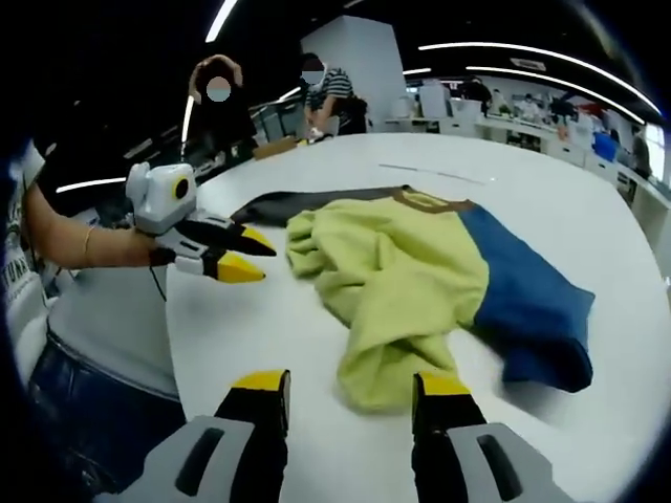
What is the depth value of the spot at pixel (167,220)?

Approx. 0.176m

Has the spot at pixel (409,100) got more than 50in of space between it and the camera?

Yep

